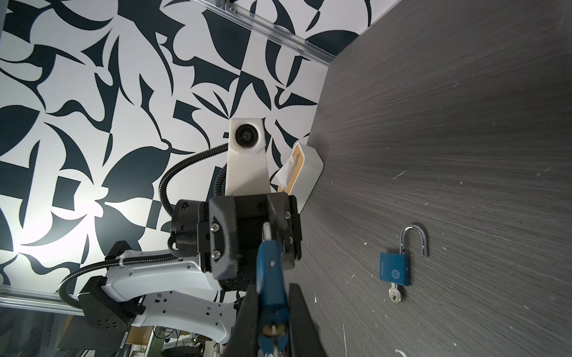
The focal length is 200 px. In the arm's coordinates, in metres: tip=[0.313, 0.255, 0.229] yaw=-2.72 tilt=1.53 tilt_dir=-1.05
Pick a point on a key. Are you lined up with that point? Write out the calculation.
Key: pixel (394, 292)
Spot straight below the gripper: right of the picture
Offset right in the picture ≈ -0.087 m
Offset up in the picture ≈ 0.088 m
Picture right, in the arm's axes = (cos(yaw), sin(yaw)) = (cos(-2.72), sin(-2.72)) = (-0.912, -0.409)
Picture up, in the arm's axes = (-sin(yaw), cos(yaw)) = (0.409, -0.912)
Move = offset right × picture right + offset up × picture up = -0.087 × (-0.912, -0.409) + 0.088 × (0.409, -0.912) = (0.115, -0.045) m
Goal = tip + move = (0.313, 0.255) + (0.115, -0.045) = (0.428, 0.210) m
Distance to move = √(0.115² + (-0.045)²) = 0.123 m
Lined up (within 0.02 m)? 0.123 ≥ 0.02, so no
